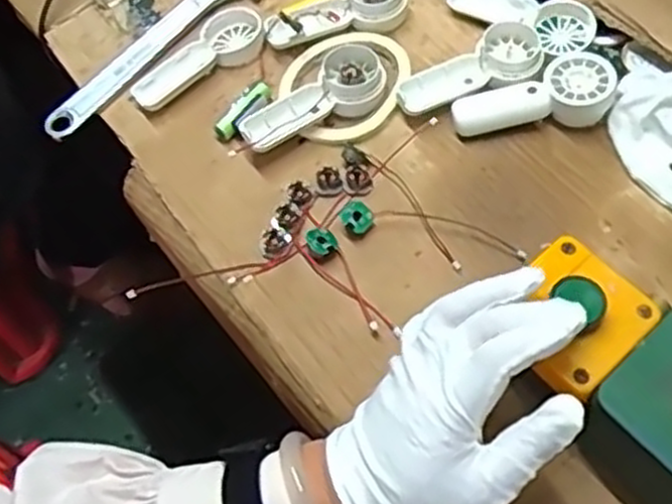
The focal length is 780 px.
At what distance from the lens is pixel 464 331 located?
15.26 inches

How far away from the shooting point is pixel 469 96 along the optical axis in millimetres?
533

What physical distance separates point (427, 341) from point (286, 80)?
10.09 inches

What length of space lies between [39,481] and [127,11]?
1.235 ft

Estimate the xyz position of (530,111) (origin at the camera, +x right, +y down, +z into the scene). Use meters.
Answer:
(0.133, -0.096, 0.520)

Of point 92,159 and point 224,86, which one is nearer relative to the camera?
point 224,86

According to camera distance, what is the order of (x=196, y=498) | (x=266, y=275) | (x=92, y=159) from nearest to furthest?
(x=196, y=498), (x=266, y=275), (x=92, y=159)

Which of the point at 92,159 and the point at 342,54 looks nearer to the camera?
the point at 342,54

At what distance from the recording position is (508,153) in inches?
20.63

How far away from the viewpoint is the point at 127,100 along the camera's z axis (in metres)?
0.579

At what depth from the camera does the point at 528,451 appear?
369 mm

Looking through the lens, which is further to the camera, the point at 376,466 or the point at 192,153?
the point at 192,153

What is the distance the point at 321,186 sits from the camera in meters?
0.524

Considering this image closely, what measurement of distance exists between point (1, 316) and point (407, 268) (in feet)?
2.574

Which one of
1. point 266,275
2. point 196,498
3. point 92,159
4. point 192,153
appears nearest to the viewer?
point 196,498

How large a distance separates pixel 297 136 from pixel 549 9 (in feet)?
0.708

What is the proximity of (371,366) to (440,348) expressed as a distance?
90mm

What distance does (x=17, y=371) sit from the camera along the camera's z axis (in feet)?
3.864

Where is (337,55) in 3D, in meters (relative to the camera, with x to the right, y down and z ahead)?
(0.001, -0.145, 0.562)

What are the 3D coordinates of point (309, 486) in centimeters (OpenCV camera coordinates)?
(-1.3, 11.8, 40.8)

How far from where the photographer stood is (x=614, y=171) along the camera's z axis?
508 millimetres

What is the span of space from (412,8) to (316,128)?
134 mm

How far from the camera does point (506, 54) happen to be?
21.50 inches
